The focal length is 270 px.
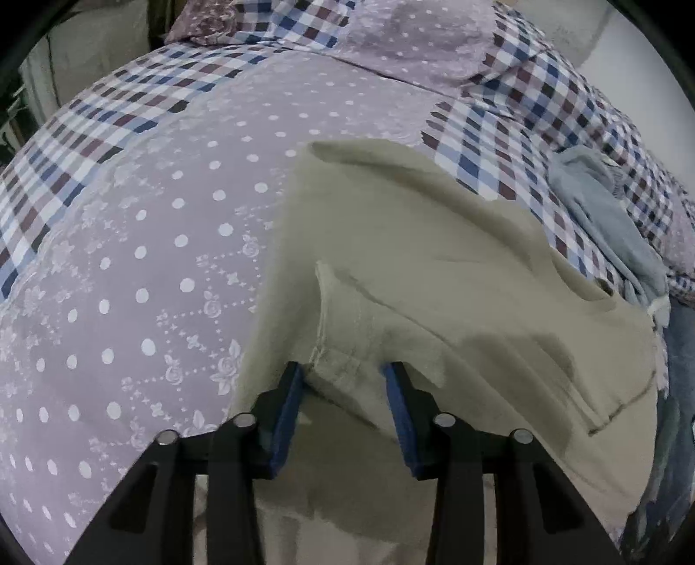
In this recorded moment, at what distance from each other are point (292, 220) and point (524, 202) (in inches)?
9.89

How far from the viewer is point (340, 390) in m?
0.12

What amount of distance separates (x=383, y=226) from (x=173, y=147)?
0.614 ft

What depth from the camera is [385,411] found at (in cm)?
12.0

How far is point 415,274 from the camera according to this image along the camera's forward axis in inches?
6.17

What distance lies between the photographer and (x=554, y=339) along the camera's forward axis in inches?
6.34

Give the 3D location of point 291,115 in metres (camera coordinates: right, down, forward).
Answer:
(-0.048, -0.175, 0.204)

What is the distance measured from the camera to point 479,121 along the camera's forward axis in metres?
0.29

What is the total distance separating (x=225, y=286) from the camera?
138 millimetres

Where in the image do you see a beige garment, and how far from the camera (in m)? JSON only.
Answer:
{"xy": [434, 244], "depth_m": 0.169}

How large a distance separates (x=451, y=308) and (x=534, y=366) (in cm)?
8.2

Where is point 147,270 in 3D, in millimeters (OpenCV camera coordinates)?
(-116, -18, 128)

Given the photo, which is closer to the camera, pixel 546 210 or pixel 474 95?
pixel 546 210

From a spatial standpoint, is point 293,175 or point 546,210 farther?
point 546,210

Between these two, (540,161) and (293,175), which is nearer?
(293,175)

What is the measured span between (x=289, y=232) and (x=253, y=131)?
0.12 meters

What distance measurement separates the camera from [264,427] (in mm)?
76

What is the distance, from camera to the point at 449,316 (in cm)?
14.8
